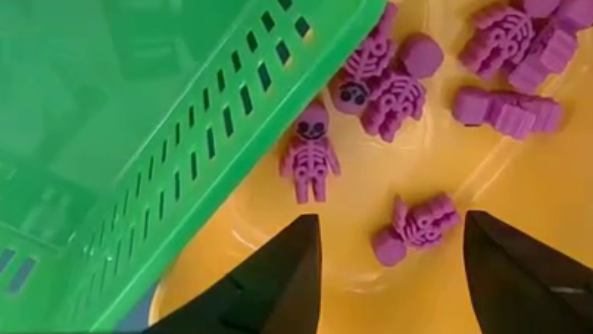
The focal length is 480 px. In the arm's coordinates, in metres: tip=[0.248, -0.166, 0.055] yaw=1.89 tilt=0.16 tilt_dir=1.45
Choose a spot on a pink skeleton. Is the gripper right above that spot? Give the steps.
Pink skeleton: pixel (309, 156)
Spot straight below the gripper: (352, 144)
Error right in the image ≈ -0.015 m
Error up in the image ≈ 0.000 m
Image right, in the arm's axes = (cos(yaw), sin(yaw)) = (cos(1.89), sin(1.89)) = (-0.314, 0.949)
Image up, in the arm's axes = (-sin(yaw), cos(yaw)) = (-0.949, -0.314)
Move = error right × image right + error up × image up = -0.015 × (-0.314, 0.949) + 0.000 × (-0.949, -0.314) = (0.005, -0.014) m
Goal = tip + move = (0.248, -0.166) + (0.005, -0.014) = (0.253, -0.180) m
Length of the move = √(0.005² + (-0.014)²) = 0.015 m
Lined up (within 0.02 m)? 0.015 < 0.02, so yes
